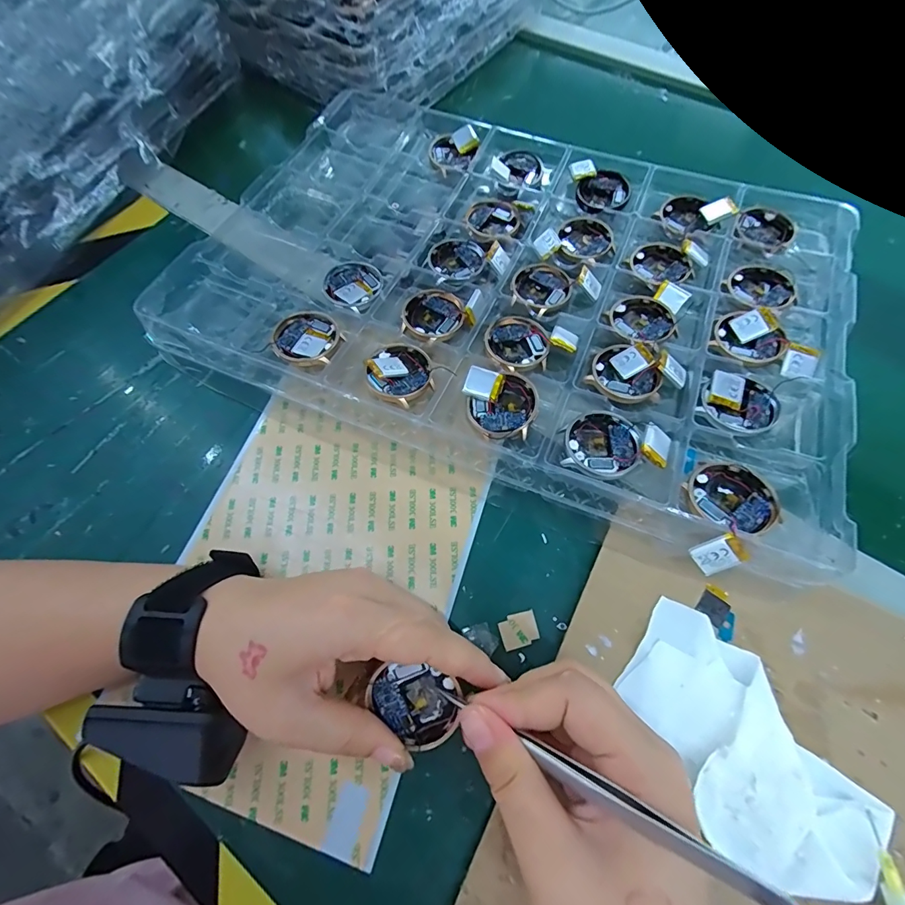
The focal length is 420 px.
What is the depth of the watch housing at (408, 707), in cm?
19.5
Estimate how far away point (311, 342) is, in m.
0.283
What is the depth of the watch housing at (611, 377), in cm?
27.6
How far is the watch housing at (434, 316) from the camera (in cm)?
30.2
